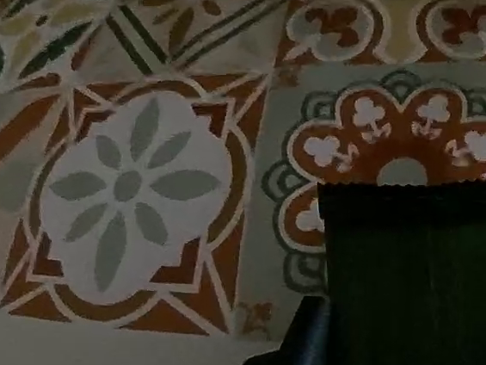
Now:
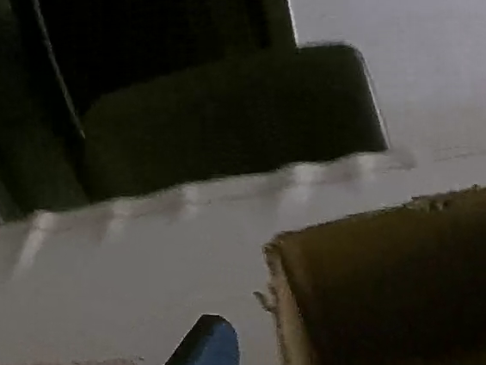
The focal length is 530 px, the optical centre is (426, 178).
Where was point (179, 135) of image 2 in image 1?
out of view
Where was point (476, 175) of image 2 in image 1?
out of view
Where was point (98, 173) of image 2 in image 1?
out of view
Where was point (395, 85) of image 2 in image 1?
out of view
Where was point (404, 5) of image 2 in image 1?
out of view
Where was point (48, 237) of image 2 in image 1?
out of view
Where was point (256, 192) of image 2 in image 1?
out of view
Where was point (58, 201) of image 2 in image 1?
out of view
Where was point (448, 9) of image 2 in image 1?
out of view
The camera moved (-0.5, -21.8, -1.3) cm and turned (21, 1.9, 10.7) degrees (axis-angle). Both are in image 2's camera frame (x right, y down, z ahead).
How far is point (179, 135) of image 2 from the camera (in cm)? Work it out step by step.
Same point in image 1: out of view, so can't triangulate
Depth ≈ 57.3 cm
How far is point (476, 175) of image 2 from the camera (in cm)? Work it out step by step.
Same point in image 1: out of view, so can't triangulate
Depth ≈ 54.3 cm
